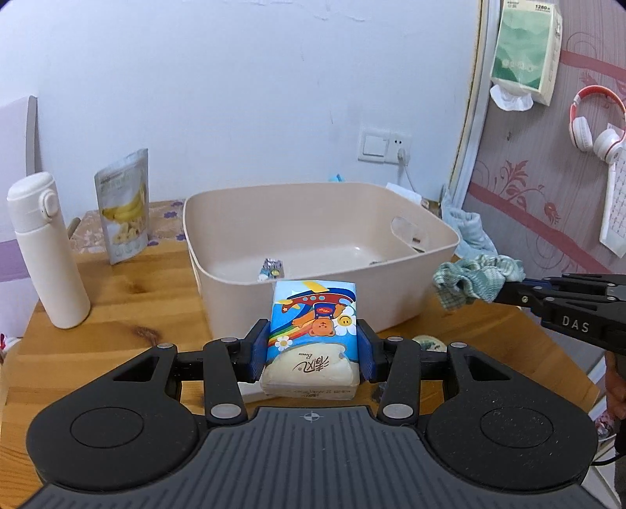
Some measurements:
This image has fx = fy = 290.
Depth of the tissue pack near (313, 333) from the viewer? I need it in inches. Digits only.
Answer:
5.3
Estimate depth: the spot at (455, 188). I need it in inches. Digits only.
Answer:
35.6
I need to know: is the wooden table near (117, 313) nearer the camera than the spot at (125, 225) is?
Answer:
yes
